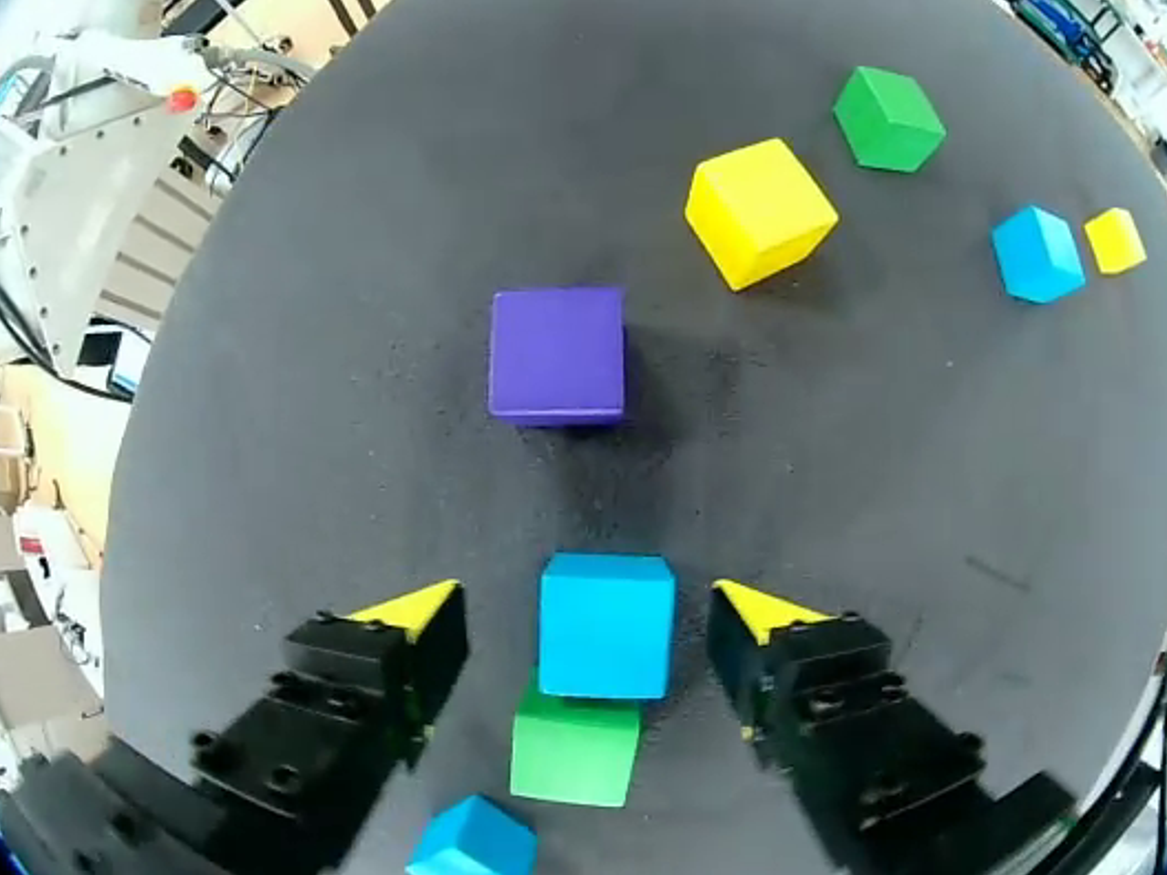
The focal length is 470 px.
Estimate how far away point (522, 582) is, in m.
0.126
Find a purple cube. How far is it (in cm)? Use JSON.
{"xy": [558, 354], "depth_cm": 10.1}
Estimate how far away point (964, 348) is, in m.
0.130
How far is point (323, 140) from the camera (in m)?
0.144
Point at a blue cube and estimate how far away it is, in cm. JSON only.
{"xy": [606, 628], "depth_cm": 9.4}
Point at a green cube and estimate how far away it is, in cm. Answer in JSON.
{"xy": [577, 752], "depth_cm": 9.1}
